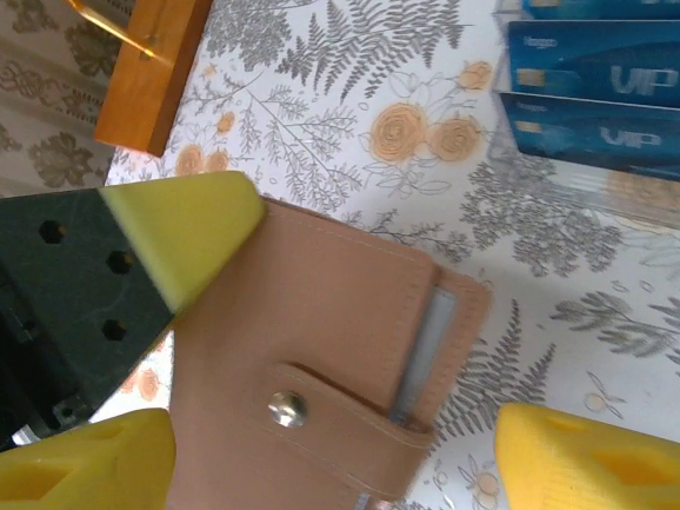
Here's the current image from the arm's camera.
the glossy blue credit card at (644,63) depth from viewpoint (cm) = 17.0
the wallet horizontal offset from tool tip (cm) = 0.3 left
pre-approach gripper alignment for the glossy blue credit card at (644,63) (cm) = 11.8 right / 6.5 up
distance camera to the wallet (cm) = 12.4
